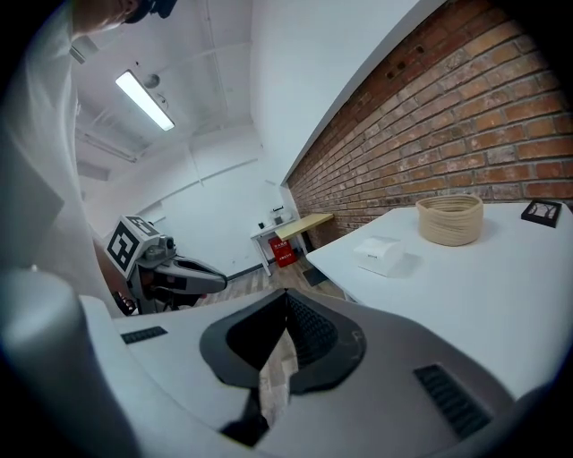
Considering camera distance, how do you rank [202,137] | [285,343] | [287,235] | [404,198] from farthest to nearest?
[202,137], [287,235], [285,343], [404,198]

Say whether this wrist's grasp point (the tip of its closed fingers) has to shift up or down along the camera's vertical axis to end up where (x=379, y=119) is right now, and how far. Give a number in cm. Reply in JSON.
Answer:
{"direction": "up", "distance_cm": 60.6}

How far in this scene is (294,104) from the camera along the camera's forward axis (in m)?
0.931

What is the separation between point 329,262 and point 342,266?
0.190 ft

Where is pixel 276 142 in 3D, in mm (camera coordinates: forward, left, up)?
(1749, 166, 1178)

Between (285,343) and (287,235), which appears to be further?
(287,235)

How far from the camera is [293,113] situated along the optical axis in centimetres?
101.8

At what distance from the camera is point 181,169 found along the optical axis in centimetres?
229.9

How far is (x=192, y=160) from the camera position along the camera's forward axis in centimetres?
233.0

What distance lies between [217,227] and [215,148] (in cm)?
163.2

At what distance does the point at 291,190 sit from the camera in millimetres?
2494

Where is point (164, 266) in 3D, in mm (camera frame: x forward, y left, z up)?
(156, 183, -60)

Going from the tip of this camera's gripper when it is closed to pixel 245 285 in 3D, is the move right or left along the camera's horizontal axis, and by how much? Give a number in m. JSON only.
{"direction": "left", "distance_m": 0.712}

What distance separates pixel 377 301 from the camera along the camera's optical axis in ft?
0.675

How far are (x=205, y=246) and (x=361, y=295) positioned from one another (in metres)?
2.908

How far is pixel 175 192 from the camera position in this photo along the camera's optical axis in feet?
7.588

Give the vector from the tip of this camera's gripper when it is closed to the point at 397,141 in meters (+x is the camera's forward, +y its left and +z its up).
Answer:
(0.383, -0.539, 0.461)

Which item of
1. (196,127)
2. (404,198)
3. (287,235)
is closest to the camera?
(404,198)

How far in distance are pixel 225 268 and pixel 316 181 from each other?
240.4 centimetres

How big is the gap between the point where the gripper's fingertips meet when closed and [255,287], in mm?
2149

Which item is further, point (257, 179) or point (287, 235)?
point (257, 179)

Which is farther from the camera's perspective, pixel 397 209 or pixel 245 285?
pixel 245 285

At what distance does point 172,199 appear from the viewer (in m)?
2.311

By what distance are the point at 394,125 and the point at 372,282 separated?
0.715 metres

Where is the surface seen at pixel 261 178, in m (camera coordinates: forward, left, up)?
(2.615, 0.520, 0.949)

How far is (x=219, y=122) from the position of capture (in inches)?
90.25

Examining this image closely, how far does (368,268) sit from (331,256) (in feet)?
0.567
